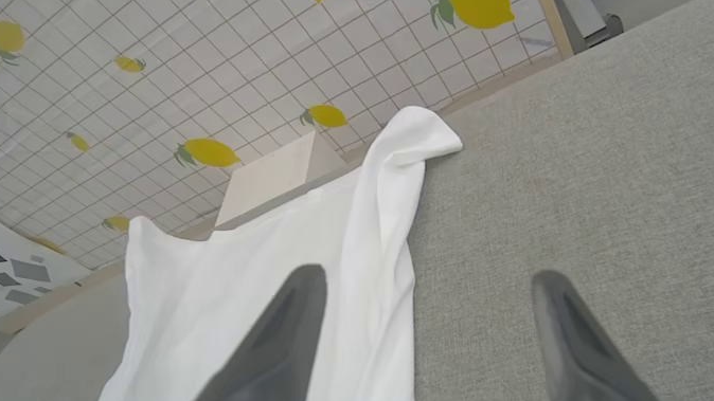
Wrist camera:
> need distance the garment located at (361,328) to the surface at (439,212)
8.8 cm
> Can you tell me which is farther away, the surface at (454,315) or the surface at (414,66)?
The surface at (414,66)
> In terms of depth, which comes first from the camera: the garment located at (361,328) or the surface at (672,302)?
The surface at (672,302)
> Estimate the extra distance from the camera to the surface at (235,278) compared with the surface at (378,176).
7.8 cm
